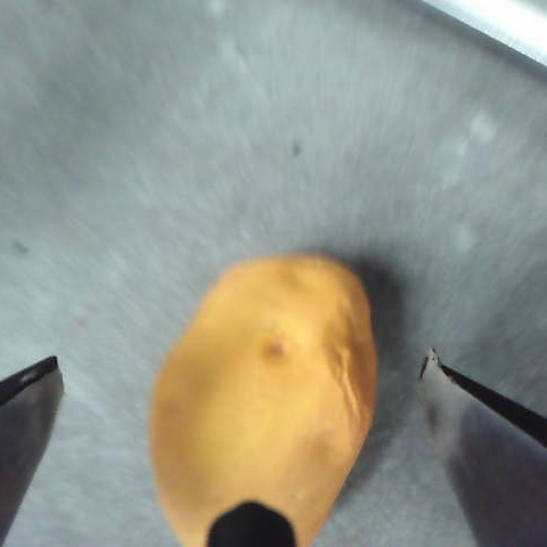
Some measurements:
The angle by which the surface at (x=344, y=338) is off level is 44°.
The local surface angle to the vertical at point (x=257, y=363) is 78°.
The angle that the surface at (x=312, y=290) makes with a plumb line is 60°.
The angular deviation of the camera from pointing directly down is 15°.
